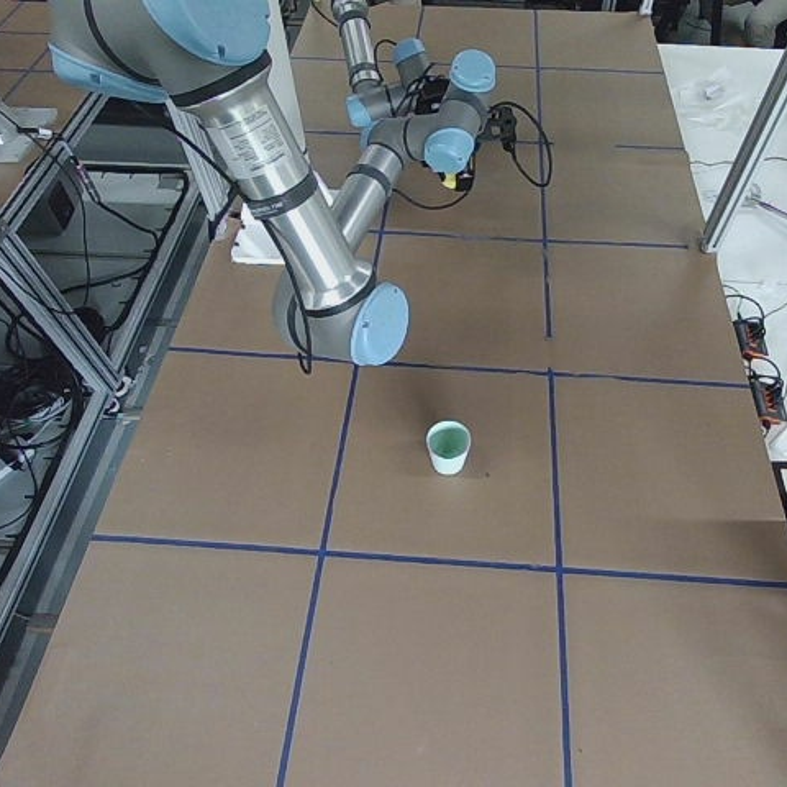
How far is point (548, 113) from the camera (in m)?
1.78
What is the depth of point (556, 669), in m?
0.92
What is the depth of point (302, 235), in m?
0.76
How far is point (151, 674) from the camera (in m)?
0.92
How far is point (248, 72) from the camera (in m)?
0.61
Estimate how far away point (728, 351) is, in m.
1.27
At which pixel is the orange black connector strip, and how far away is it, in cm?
(769, 394), 128.7 cm
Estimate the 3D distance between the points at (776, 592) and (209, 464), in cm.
99.8
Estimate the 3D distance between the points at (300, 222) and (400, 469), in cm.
52.1
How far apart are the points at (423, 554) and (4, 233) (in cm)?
141.5
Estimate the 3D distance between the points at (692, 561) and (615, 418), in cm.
29.2
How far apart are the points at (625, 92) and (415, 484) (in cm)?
144.7
